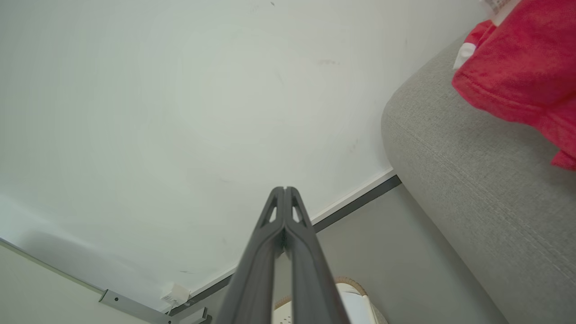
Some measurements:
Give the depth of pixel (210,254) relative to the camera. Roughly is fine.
85 centimetres
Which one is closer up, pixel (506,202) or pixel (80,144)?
Pixel (506,202)
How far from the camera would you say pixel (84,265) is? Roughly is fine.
88 centimetres
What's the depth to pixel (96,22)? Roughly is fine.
44 centimetres
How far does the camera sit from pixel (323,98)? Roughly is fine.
54 centimetres
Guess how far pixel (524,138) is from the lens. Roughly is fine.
19 centimetres
